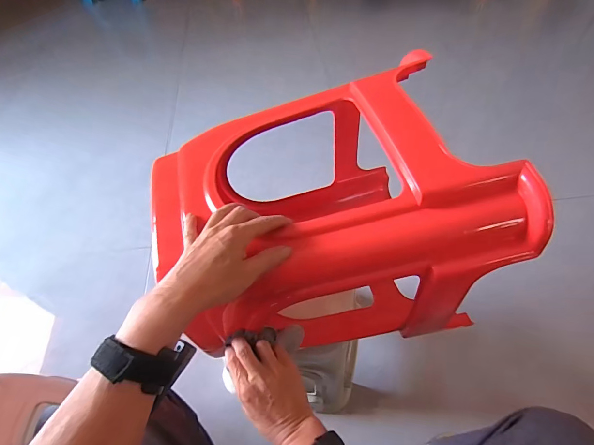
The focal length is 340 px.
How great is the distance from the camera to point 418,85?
2071 mm

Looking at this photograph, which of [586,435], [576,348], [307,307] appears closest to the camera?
[586,435]

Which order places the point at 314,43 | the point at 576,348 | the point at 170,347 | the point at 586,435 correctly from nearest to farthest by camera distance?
the point at 170,347 → the point at 586,435 → the point at 576,348 → the point at 314,43

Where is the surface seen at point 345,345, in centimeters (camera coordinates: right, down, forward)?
(10.0, 25.1, 69.1)

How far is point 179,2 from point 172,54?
50.8 cm

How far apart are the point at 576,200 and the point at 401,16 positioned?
1728 millimetres

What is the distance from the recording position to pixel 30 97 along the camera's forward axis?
150.4 centimetres

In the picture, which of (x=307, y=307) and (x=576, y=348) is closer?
(x=307, y=307)

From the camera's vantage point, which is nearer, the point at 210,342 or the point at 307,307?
the point at 210,342

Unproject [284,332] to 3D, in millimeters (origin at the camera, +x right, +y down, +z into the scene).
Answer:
(-17, 166, 518)

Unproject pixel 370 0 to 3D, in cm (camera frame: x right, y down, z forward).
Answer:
(51.7, -156.3, 237.0)

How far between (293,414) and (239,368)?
0.294ft

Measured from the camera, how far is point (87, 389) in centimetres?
26.6

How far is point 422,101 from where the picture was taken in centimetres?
208.9

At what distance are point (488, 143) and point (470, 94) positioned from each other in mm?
313

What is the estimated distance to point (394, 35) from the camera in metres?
2.475

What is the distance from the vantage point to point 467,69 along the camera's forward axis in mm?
1978

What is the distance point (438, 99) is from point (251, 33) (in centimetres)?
131.0

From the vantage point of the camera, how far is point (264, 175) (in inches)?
50.14

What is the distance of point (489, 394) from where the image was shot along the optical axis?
0.872 m

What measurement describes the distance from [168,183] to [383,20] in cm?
253.0

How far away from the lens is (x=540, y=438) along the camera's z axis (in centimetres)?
40.2

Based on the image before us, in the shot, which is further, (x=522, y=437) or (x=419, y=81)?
(x=419, y=81)
